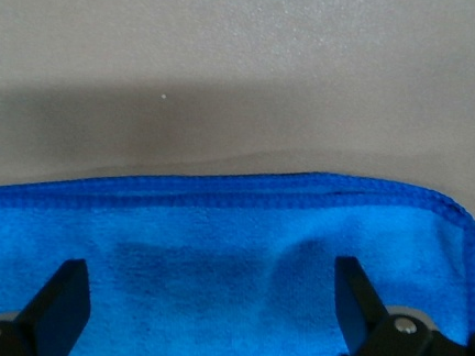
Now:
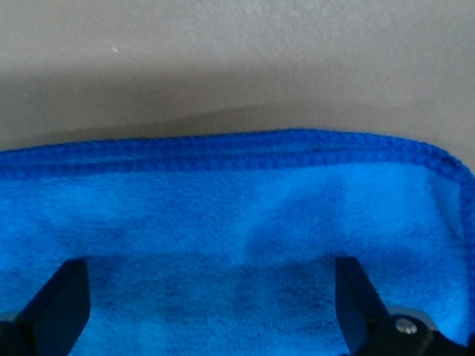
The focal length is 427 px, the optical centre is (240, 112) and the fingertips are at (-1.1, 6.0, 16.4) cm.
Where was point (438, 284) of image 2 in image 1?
[441, 317]
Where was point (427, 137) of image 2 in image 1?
[435, 185]
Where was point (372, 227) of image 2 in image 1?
[383, 263]
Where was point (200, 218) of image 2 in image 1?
[233, 250]
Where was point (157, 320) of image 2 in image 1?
[187, 340]
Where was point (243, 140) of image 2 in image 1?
[273, 181]
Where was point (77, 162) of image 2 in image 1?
[124, 194]
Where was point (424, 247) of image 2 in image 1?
[429, 283]
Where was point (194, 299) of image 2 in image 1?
[221, 322]
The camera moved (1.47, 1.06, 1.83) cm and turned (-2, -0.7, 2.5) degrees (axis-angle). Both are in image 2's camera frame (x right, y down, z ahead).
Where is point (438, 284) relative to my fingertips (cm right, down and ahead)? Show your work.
Same point in image 1: (441, 317)
Lens distortion: small
With the camera's turn undone = (441, 317) rotated by (2, 0.7, -2.5) degrees = (453, 291)
Disparity in x = 453 − 438 = 15 px
Pixels from centre = 453 − 240 = 213 px
Depth = (focal length × move right − pixels from centre × move ahead) ÷ disparity = (427 × 1.47 − 213 × 1.83) ÷ 15 = (627.69 − 389.79) ÷ 15 = 237.9 ÷ 15 = 15.9 cm
Right of the camera ≈ 7.5 cm
Down from the camera ≈ 6.5 cm
Offset = (right, down, depth) − fingertips = (7.5, 6.5, 15.9) − (-1.1, 6.0, 16.4) = (8.6, 0.5, -0.5) cm
Between the fingers? no
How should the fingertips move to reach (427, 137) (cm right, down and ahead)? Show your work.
Same point in image 1: (435, 185)
Lens distortion: small
With the camera's turn undone = (435, 185) rotated by (2, 0.7, -2.5) degrees = (443, 161)
Disparity in y = 161 − 137 = 24 px
Pixels from centre = 161 − 112 = 49 px
Depth = (focal length × move down − pixels from centre × move ahead) ÷ disparity = (427 × 1.06 − 49 × 1.83) ÷ 24 = (452.62 − 89.67) ÷ 24 = 362.95 ÷ 24 = 15.1 cm
Right of the camera = (x − centre x) × depth ÷ focal length = (427 − 240) × 15.1 ÷ 427 = 6.6 cm
Down from the camera = (y − centre y) × depth ÷ focal length = (137 − 112) × 15.1 ÷ 427 = 0.9 cm
Offset = (right, down, depth) − fingertips = (6.6, 0.9, 15.1) − (-1.1, 6.0, 16.4) = (7.7, -5.1, -1.3) cm
Between the fingers? no
